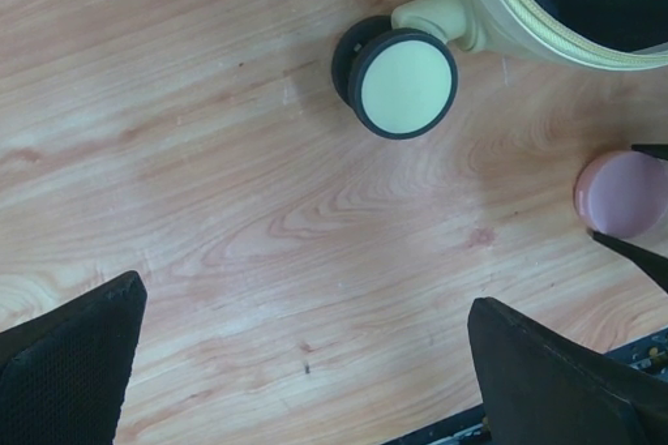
Which way the pink round disc moves to reach the wheel, left or right in the image: left.
Sliding the pink round disc over to the wheel would move it in the image in this vertical direction: up.
